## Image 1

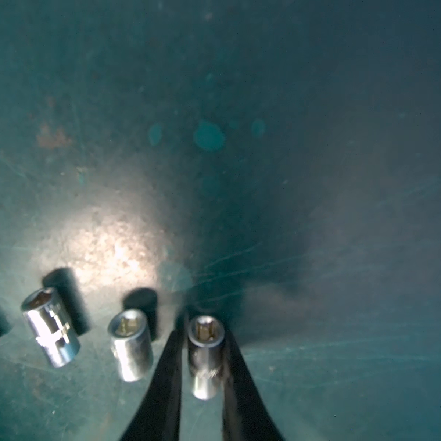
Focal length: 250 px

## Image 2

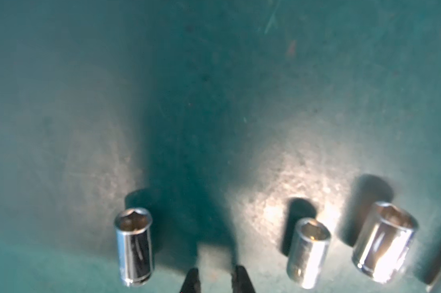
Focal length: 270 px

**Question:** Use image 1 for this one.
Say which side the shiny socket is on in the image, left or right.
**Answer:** left

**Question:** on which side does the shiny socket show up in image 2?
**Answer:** right

